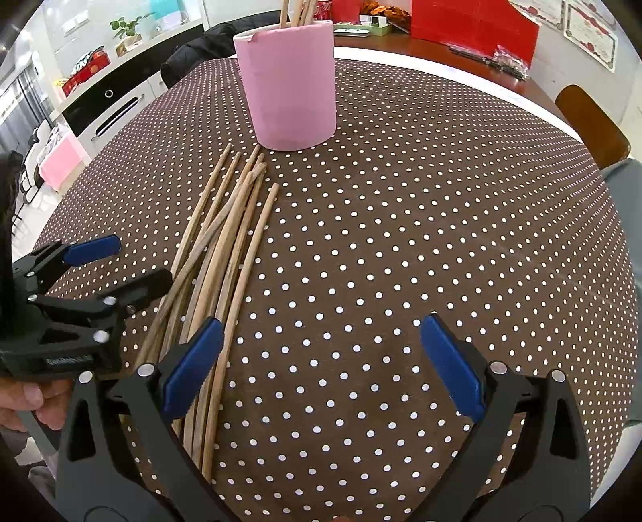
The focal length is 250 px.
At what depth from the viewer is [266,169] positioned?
198 millimetres

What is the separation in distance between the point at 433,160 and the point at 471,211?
58mm

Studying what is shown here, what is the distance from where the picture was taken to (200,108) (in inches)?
11.27

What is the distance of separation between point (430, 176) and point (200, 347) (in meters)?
0.191

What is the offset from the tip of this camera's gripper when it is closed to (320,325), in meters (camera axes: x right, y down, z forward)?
(-0.002, 0.006, 0.000)

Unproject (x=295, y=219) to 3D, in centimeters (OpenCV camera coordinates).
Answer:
(-1.8, -1.9, 16.7)

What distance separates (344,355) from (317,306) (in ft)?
0.102

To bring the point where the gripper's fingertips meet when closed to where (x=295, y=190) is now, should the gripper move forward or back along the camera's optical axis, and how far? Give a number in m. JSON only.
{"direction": "forward", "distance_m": 0.052}

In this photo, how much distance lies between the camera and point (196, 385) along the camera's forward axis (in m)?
0.074

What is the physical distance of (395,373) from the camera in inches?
4.43

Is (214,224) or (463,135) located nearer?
(214,224)

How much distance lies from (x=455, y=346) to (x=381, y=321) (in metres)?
0.052

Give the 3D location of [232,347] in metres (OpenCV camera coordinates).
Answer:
(-0.051, 0.056, 0.126)

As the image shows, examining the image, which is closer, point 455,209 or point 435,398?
point 435,398

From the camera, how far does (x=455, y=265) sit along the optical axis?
5.53 inches

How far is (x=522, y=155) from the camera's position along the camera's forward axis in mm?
194

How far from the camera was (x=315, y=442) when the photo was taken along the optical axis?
0.096 metres

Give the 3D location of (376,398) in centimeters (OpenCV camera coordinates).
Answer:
(2.7, 7.7, 10.6)

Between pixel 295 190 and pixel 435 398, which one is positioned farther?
pixel 295 190

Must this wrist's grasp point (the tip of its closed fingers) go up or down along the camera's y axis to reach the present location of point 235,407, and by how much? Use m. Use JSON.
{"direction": "down", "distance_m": 0.050}

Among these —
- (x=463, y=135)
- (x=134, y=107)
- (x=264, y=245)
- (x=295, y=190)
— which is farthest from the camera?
(x=134, y=107)

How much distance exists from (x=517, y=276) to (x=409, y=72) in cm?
34.8

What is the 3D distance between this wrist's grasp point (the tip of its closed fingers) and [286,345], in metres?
0.026

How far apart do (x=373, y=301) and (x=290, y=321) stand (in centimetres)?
4.7

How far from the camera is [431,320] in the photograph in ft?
0.324

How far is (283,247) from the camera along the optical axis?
156 millimetres

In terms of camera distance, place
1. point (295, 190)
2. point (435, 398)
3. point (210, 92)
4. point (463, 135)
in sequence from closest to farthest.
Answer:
point (435, 398), point (295, 190), point (463, 135), point (210, 92)
